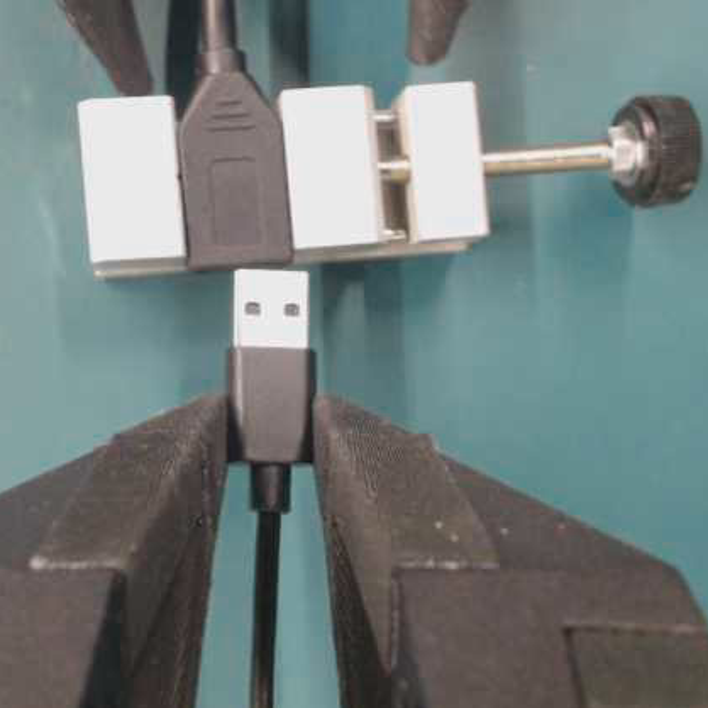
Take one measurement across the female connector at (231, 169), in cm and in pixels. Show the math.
Physical size: about 1.7 cm
Opposite edges: (181, 174), (285, 165)
Apparent size = sqrt((285 - 181)^2 + (174 - 165)^2) = 104 px
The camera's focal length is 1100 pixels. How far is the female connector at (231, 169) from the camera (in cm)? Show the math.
Distance = focal length * physical size / apparent size = 1100 * 1.7 / 104 = 18.0 cm
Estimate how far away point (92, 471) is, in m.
0.114
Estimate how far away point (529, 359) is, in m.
0.206
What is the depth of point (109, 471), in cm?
11.4
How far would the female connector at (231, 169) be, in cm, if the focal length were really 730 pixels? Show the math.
Distance = focal length * physical size / apparent size = 730 * 1.7 / 104 = 11.9 cm
